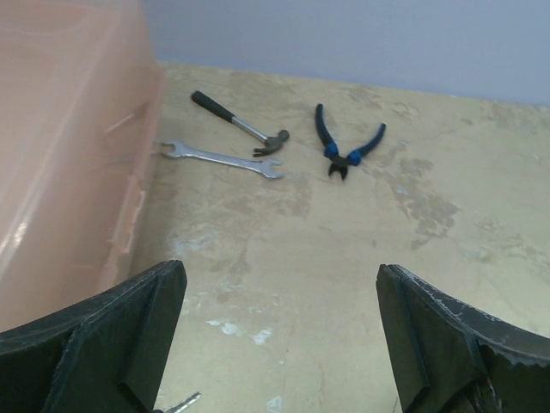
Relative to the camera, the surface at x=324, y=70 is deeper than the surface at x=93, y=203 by 36.6 cm.
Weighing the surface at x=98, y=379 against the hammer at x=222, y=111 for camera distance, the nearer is the surface at x=98, y=379.
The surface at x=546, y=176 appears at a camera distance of 60.4 cm.
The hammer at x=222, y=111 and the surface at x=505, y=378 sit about 55.9 cm from each other.
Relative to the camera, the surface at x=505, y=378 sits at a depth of 5.7 cm.
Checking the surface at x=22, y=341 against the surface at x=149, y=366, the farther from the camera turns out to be the surface at x=149, y=366.
